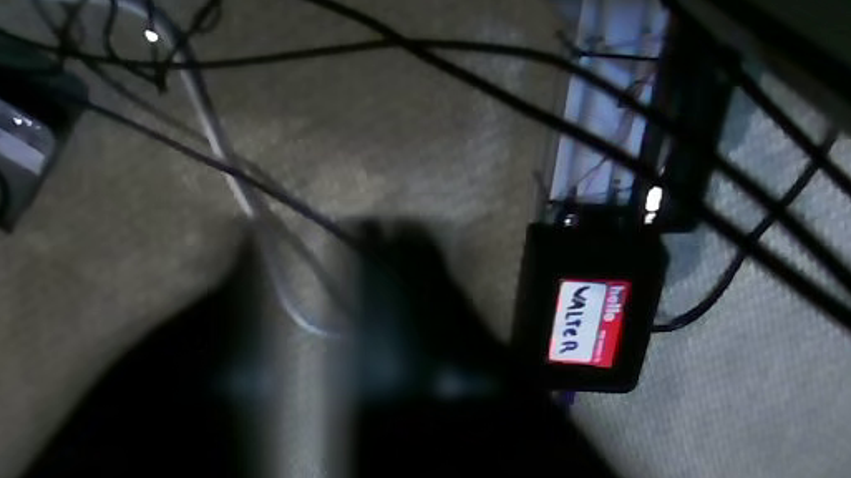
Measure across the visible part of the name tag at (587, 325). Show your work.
Real span ≈ 7.0 cm
Edges: (581, 366), (594, 279)
Apparent span = √((594 - 581)² + (366 - 279)²) = 88 px
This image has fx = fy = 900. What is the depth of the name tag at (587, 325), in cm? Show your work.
Distance = focal length · real span / apparent span = 900 · 7.0 / 88 = 71.6 cm
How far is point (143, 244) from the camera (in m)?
0.79
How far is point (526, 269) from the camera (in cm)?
69.0
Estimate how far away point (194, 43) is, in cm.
71.0
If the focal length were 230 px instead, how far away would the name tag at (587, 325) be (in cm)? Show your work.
Distance = focal length · real span / apparent span = 230 · 7.0 / 88 = 18.3 cm
